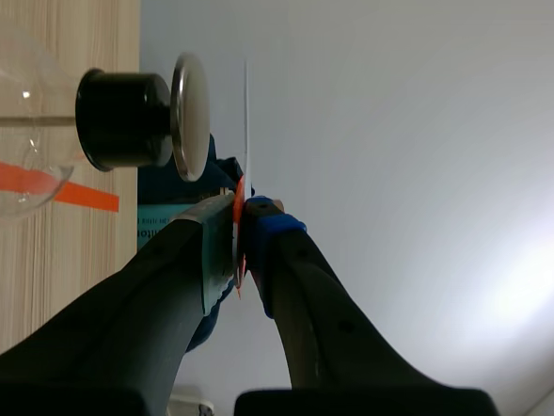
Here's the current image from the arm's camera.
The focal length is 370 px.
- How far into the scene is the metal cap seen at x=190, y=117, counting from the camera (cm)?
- 13.2 centimetres
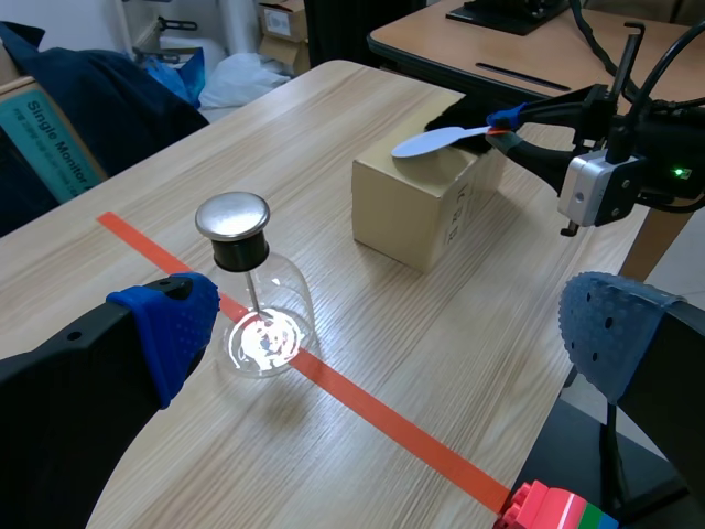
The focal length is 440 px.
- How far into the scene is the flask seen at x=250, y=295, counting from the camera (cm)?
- 32.5 centimetres
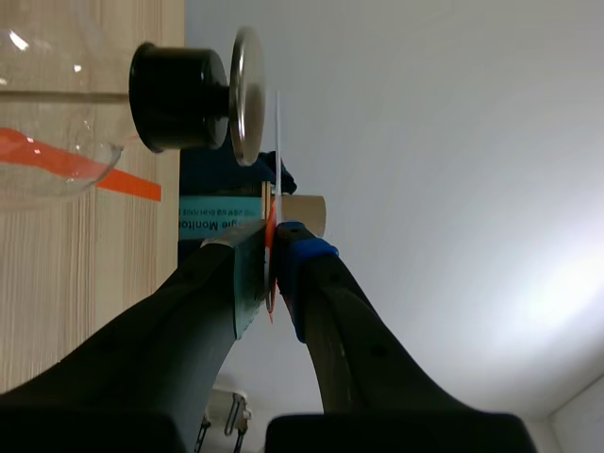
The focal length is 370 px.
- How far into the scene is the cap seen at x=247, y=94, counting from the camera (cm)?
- 12.4 centimetres
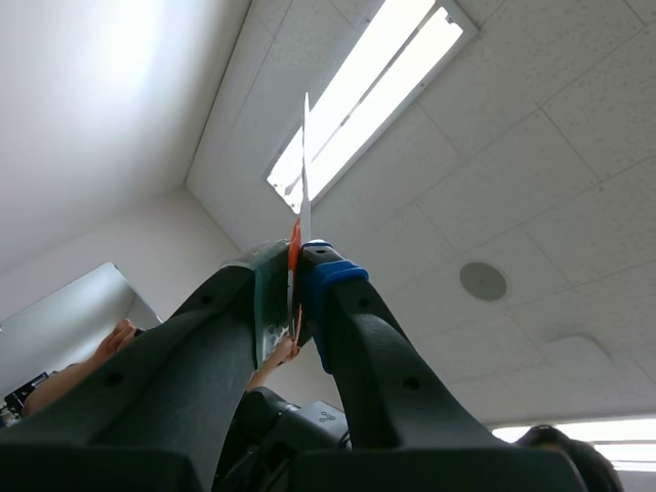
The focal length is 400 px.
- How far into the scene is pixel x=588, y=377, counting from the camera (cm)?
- 147.0 centimetres
